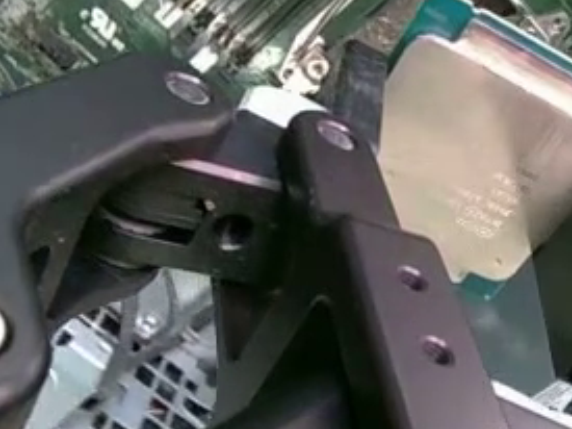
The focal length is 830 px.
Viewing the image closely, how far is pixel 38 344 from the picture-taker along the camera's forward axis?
6.8 cm

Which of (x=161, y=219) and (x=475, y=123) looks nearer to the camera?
(x=161, y=219)

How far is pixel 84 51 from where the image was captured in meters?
0.350

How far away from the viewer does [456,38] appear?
133 millimetres

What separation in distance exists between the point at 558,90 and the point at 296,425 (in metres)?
0.087

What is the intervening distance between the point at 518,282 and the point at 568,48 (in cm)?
9.7

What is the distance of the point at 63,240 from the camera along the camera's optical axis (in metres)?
0.091

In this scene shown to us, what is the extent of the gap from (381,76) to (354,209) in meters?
0.044

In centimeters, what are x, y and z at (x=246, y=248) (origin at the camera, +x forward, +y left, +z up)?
(10.7, 0.5, -0.4)

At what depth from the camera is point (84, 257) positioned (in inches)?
4.08

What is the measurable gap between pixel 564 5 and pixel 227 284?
0.806ft

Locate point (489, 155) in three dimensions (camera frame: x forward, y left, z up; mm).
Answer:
(141, -36, 10)

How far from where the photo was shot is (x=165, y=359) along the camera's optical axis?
0.434 meters

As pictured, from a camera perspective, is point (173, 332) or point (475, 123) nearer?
point (475, 123)

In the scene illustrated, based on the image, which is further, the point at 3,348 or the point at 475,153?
the point at 475,153

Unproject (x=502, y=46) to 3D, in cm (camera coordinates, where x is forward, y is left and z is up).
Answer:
(13.4, -3.6, 2.8)

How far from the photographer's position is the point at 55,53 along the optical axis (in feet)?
1.152

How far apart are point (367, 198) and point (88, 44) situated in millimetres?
272

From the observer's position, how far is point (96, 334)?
1.103ft

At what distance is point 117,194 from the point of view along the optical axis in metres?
0.101

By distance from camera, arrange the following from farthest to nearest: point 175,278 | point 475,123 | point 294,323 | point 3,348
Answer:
point 175,278, point 475,123, point 294,323, point 3,348

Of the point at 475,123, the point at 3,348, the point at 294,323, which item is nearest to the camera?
the point at 3,348
